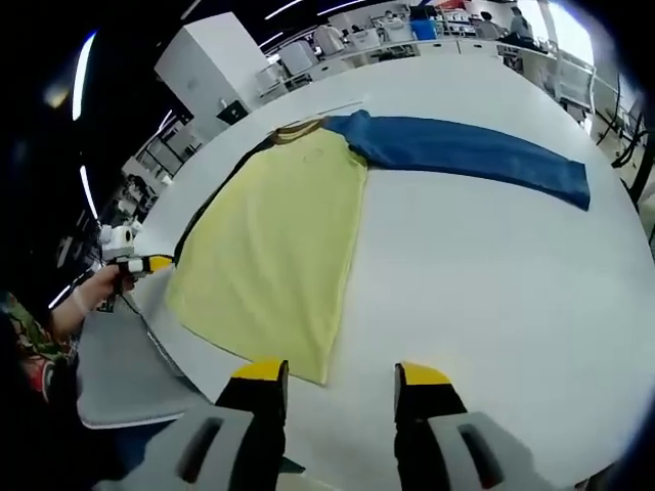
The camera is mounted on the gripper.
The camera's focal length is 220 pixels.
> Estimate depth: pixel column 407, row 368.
It's roughly 9.4 centimetres from the lens.
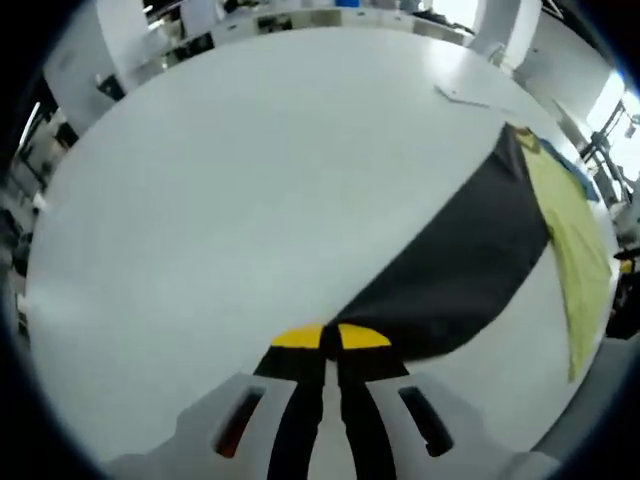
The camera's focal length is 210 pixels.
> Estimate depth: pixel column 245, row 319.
It's roughly 14.0 centimetres from the lens.
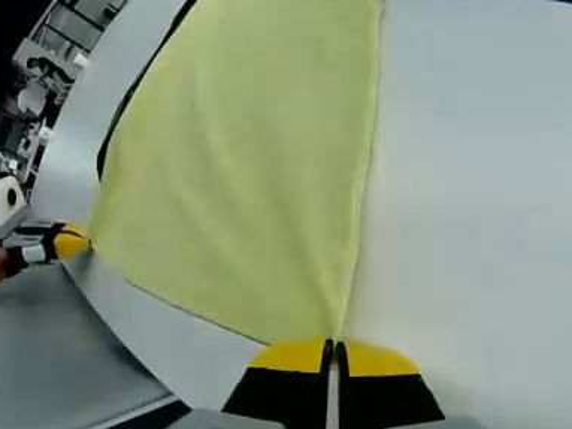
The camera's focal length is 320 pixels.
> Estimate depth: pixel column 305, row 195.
It's roughly 15.6 centimetres from the lens.
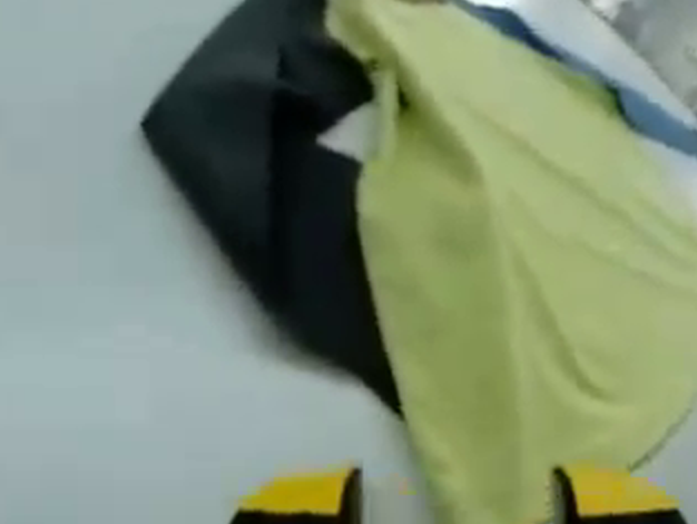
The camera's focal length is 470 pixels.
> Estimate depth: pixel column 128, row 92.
It's roughly 19.4 centimetres from the lens.
